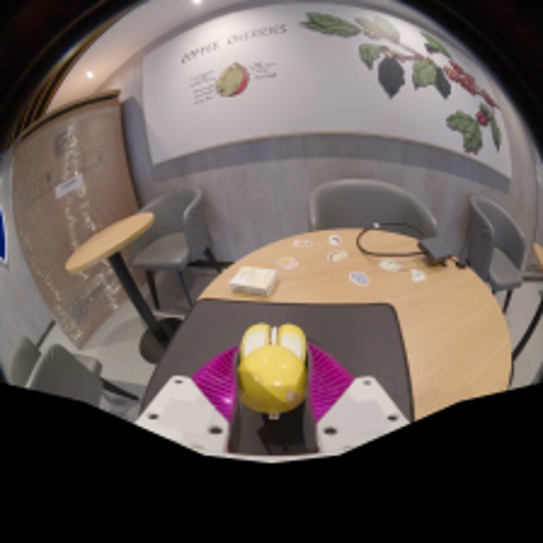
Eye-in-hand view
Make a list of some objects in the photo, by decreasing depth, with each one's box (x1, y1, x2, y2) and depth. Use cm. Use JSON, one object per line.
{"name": "gray chair", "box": [131, 187, 221, 308], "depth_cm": 155.1}
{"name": "gray chair", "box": [310, 179, 439, 238], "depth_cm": 101.5}
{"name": "small sticker", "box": [276, 257, 298, 269], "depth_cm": 38.9}
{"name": "small sticker", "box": [327, 250, 347, 264], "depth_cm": 38.3}
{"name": "small sticker", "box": [378, 259, 400, 272], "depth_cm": 34.2}
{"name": "small sticker", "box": [349, 272, 368, 286], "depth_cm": 32.8}
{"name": "small sticker", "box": [412, 269, 427, 284], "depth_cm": 30.8}
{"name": "black power adapter", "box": [417, 238, 453, 267], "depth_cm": 30.6}
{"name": "black mat", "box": [143, 301, 415, 453], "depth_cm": 22.2}

